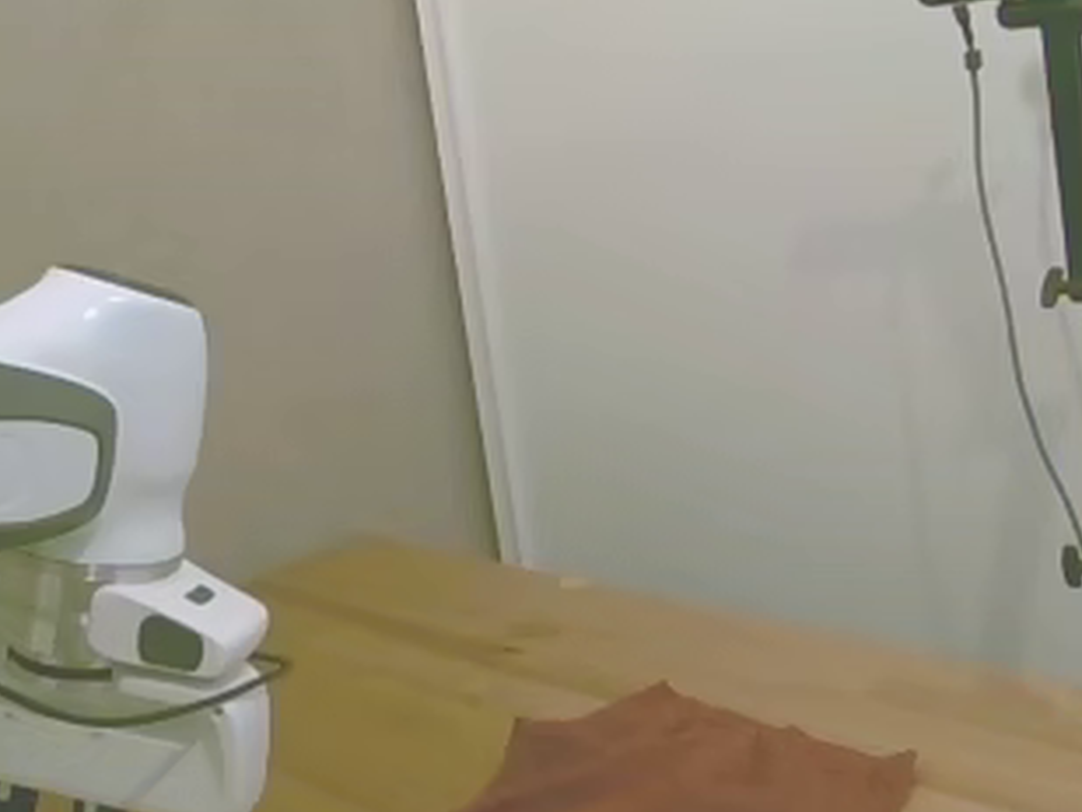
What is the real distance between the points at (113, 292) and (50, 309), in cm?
2.9
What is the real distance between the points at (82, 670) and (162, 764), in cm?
6.0
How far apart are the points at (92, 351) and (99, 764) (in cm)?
20.7
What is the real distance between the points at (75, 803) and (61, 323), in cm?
24.5
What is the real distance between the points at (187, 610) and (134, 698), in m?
0.055
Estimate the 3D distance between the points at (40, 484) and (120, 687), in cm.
13.1
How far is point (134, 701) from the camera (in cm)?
66.5
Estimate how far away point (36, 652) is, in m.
0.639
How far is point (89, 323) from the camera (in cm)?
61.5
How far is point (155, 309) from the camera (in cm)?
63.5
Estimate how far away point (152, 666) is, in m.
0.644
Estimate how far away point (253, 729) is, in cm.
66.3
